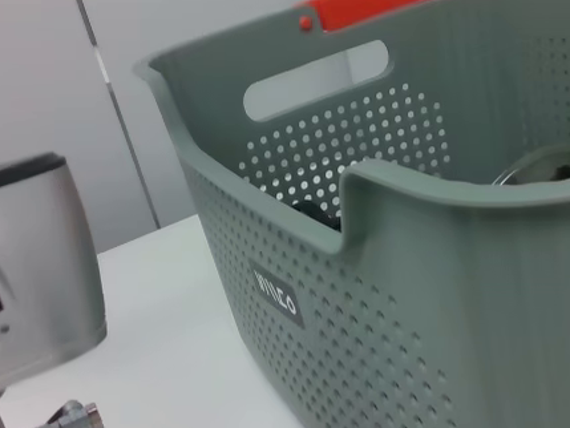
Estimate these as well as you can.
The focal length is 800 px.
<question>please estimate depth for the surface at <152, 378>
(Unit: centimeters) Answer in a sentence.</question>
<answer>The camera sees the surface at <152, 378> at a depth of 52.9 centimeters.</answer>
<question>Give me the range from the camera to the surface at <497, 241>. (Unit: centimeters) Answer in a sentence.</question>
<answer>From the viewpoint of this photo, the surface at <497, 241> is 20.4 centimeters away.</answer>
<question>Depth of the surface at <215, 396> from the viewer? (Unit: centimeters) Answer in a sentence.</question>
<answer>The z-distance from the camera to the surface at <215, 396> is 49.2 centimeters.</answer>
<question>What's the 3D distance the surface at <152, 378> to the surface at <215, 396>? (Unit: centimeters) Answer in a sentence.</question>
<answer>The actual distance between the surface at <152, 378> and the surface at <215, 396> is close to 5.8 centimeters.</answer>
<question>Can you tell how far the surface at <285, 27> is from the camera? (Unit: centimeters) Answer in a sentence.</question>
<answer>The distance between the lens and the surface at <285, 27> is 51.9 centimeters.</answer>
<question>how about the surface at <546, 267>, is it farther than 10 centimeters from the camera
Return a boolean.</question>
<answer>True</answer>
